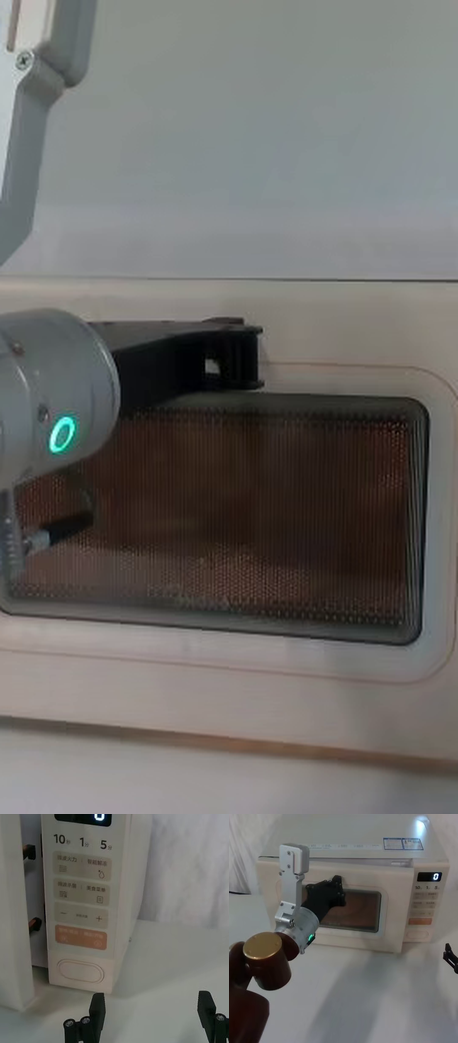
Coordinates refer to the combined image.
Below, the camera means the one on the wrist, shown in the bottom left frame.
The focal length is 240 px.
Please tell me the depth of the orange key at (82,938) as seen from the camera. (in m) Approximately 0.258 m.
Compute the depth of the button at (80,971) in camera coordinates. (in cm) It's roughly 27.8 cm from the lens.
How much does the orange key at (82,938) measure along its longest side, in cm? Approximately 5.8 cm.
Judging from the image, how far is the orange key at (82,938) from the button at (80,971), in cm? I get 4.5 cm.
